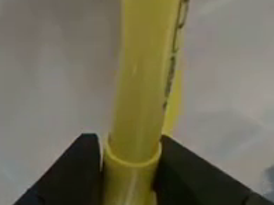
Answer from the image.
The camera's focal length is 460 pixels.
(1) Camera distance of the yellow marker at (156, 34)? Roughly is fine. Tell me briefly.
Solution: Roughly 0.08 m from the viewpoint.
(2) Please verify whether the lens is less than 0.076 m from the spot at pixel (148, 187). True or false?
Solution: false
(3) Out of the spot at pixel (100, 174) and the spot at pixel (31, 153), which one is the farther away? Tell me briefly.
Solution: That would be the spot at pixel (31, 153).
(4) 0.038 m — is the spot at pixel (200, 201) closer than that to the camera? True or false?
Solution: false
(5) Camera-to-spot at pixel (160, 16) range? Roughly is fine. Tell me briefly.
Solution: Its depth is about 0.08 m.
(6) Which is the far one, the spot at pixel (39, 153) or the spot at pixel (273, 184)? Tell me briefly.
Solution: The spot at pixel (273, 184) is the more distant one.
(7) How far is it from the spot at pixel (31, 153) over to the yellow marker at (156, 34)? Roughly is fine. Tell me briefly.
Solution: That's roughly 0.10 m.
